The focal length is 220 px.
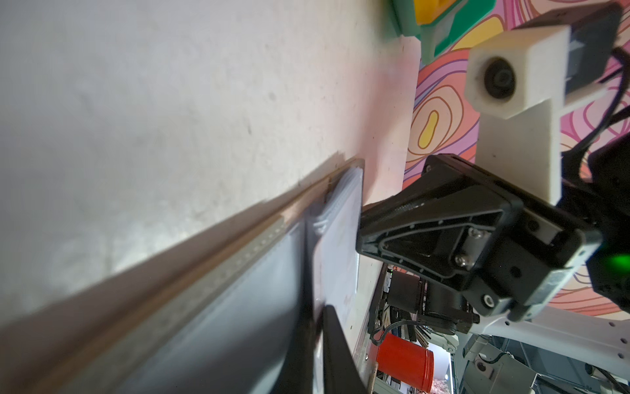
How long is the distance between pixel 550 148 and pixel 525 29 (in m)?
0.06

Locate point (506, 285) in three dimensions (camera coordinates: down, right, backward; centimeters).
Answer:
(5.0, 11.1, -12.8)

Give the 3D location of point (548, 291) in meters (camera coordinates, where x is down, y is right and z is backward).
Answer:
(0.049, 0.126, -0.118)

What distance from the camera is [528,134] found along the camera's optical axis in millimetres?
117

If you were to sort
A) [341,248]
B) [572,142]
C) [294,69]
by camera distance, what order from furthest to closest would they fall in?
[572,142] → [341,248] → [294,69]

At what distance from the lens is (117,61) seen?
2.9 cm

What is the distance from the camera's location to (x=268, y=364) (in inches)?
3.09

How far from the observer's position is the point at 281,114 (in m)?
0.06

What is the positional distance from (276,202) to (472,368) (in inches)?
43.11

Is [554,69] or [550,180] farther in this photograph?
[550,180]

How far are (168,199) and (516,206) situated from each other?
0.16 m

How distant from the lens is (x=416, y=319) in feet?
1.25

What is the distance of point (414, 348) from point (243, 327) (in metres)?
0.81

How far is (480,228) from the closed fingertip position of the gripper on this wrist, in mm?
104

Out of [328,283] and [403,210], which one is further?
[403,210]

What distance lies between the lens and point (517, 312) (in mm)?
128

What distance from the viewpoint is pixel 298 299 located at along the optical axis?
0.09 meters

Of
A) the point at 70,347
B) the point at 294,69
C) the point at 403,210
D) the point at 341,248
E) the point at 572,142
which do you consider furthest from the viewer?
the point at 572,142

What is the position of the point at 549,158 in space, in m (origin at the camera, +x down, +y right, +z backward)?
(-0.017, 0.119, -0.112)

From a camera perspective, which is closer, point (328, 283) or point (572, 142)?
point (328, 283)

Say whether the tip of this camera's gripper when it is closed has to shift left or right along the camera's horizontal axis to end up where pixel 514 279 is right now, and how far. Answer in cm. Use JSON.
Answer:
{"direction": "right", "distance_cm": 11.3}

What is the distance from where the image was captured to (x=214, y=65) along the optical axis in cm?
4.1

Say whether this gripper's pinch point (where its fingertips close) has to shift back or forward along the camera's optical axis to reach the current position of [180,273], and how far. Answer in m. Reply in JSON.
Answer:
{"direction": "back", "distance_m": 0.050}

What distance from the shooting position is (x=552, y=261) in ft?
0.37

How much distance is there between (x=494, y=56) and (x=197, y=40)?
129 millimetres

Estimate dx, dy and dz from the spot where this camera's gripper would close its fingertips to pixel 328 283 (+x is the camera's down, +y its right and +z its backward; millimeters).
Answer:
(-13, 7, -5)

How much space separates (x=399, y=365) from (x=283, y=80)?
0.83 metres
